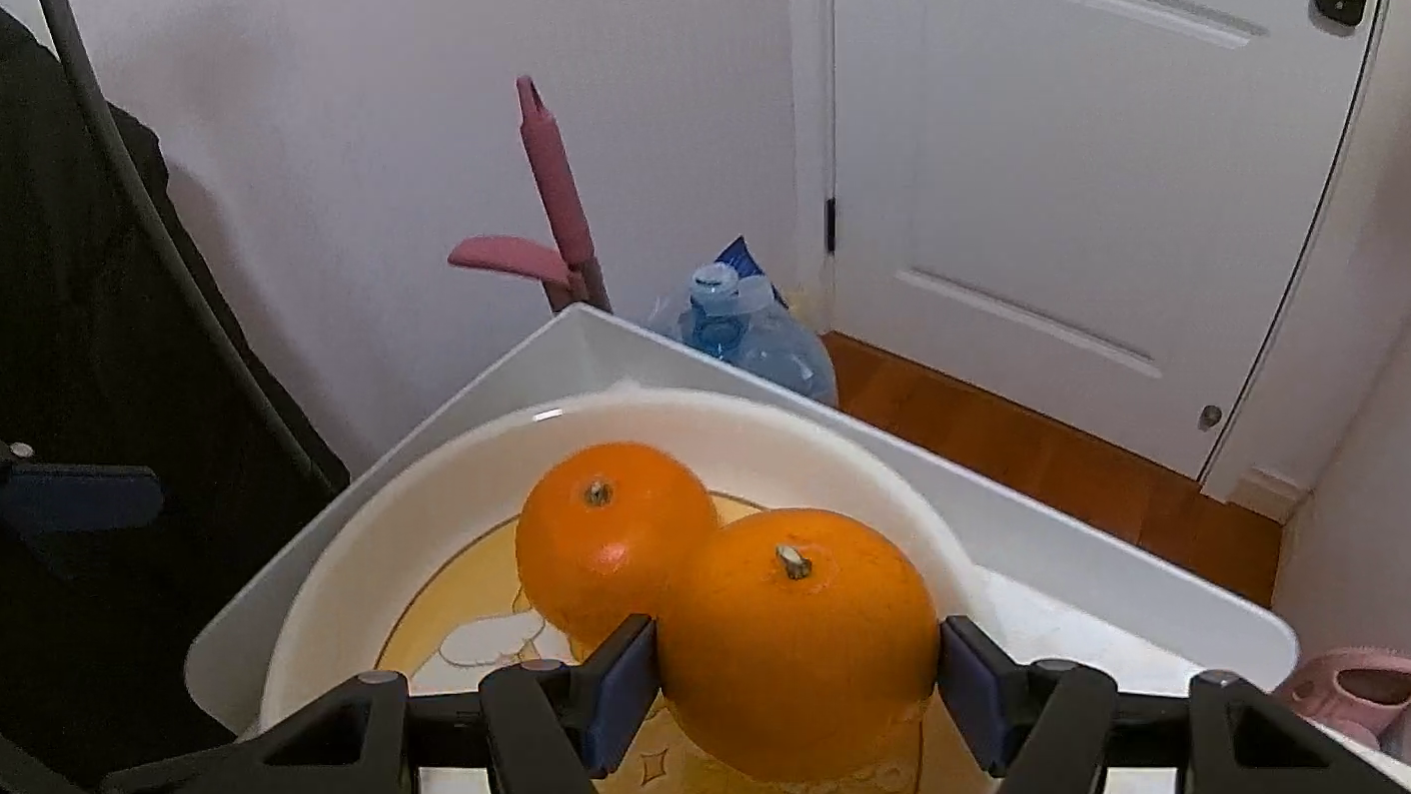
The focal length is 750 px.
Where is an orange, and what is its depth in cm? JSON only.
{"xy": [796, 643], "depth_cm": 12.0}
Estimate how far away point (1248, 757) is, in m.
0.074
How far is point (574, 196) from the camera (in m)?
0.393
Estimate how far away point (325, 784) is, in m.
0.058
